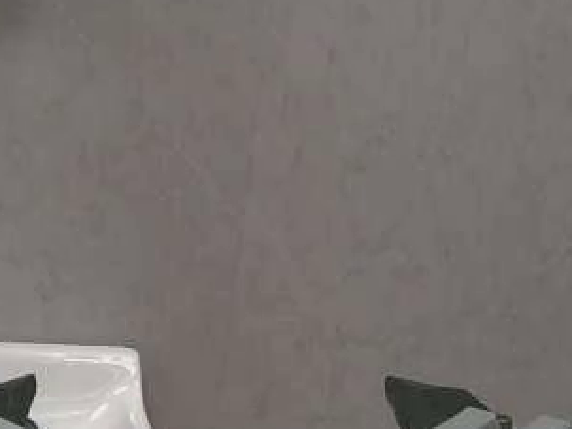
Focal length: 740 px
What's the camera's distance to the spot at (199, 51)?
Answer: 59.0 cm.
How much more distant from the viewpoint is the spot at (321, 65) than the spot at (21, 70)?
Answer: 8.6 cm.
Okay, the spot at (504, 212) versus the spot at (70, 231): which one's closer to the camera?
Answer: The spot at (70, 231).
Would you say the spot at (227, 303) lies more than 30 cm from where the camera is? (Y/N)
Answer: Y.
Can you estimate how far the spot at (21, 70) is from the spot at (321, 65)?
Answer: 24.6 cm.
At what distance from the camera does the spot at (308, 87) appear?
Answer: 62.8 cm.
